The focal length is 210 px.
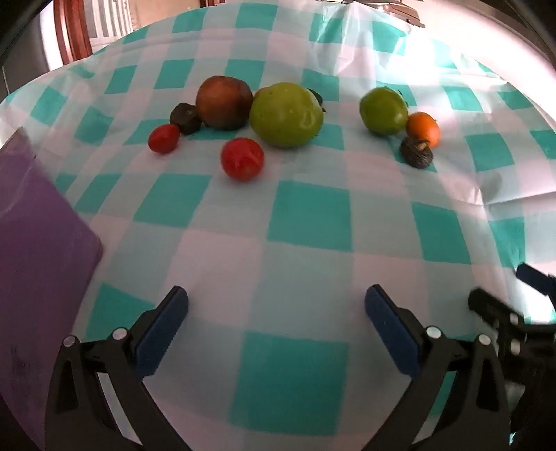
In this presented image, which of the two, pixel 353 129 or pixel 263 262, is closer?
pixel 263 262

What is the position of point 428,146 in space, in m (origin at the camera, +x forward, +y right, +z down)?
(0.173, 0.160, -0.090)

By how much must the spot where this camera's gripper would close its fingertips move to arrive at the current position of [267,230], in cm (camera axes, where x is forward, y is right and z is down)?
(0.3, -0.6, -3.5)

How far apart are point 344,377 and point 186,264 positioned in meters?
0.108

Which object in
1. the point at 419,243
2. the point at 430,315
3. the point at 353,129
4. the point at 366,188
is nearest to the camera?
the point at 430,315

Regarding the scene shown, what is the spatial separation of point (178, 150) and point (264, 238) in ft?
0.463

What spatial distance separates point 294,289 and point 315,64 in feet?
1.001

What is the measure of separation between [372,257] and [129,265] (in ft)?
0.517

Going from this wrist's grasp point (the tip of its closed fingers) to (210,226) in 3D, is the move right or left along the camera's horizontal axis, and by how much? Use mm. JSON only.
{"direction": "left", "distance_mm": 44}

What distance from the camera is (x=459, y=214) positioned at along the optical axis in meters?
0.145

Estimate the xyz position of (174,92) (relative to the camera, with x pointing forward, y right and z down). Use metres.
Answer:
(0.238, -0.153, -0.204)

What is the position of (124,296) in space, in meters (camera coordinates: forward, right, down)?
(0.103, -0.096, 0.040)

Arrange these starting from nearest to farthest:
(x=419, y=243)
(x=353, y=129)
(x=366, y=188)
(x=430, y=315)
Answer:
(x=430, y=315) < (x=419, y=243) < (x=366, y=188) < (x=353, y=129)

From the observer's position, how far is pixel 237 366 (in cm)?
8.7

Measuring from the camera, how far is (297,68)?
9.42 inches

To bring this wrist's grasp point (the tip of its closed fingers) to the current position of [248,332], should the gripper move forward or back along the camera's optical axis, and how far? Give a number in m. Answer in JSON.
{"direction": "back", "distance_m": 0.033}

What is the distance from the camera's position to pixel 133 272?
0.372 ft

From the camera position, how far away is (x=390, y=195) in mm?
155

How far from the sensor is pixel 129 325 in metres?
0.093

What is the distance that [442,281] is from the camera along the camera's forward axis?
0.111m

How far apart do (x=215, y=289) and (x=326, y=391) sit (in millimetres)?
80

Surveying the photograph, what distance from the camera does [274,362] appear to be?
89 mm

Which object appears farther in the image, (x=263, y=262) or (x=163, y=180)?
(x=163, y=180)

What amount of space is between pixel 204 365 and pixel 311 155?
176 mm

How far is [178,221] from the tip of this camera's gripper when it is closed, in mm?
81

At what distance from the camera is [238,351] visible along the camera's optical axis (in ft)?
0.300

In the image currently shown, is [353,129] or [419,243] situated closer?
[419,243]
